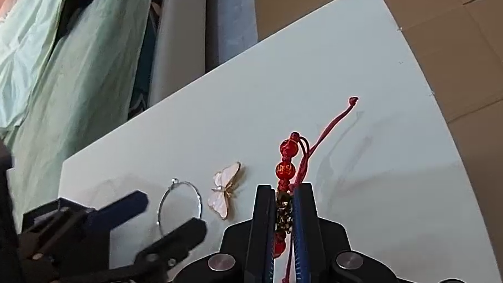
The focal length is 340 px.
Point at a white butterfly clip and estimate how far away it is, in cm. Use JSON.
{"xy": [219, 202], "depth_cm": 23.5}
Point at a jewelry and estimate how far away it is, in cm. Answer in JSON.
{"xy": [176, 182], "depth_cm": 26.6}
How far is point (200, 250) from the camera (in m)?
0.22
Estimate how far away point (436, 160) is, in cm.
16.6
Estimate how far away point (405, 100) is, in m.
0.19
